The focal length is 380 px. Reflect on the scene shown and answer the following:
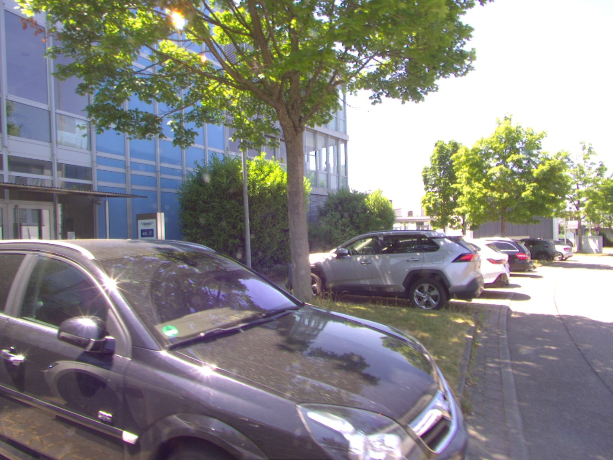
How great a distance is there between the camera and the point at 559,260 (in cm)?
2637

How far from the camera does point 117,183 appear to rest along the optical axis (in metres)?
12.1

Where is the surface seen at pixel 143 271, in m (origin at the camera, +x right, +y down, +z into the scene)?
(-1.00, 0.25, 2.25)

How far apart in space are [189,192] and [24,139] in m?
4.56

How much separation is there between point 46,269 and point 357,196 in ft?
57.7

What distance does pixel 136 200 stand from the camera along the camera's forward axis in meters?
12.7

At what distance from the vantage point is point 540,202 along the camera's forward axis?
2134 cm

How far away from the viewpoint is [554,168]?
21.3 meters

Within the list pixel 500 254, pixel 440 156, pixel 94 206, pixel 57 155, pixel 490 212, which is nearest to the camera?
pixel 500 254

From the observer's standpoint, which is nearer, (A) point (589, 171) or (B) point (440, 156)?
(B) point (440, 156)

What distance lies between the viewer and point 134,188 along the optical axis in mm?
12602

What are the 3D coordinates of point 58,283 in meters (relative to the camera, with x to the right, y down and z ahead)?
(-1.63, 0.33, 2.39)

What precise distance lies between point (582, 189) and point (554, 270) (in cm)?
2191

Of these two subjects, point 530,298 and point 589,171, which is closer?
point 530,298

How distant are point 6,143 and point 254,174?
21.1ft

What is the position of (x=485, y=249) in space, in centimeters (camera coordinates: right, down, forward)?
(458, 48, 984)

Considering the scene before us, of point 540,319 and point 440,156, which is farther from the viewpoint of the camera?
point 440,156

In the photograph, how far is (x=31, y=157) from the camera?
9741 millimetres

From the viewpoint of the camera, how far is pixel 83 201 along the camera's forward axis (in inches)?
456

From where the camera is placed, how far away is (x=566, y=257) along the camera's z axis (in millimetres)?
26208

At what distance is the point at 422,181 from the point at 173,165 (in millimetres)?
20585

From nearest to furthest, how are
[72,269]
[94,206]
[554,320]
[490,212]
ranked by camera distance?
[72,269] → [554,320] → [94,206] → [490,212]

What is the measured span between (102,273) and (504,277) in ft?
32.6
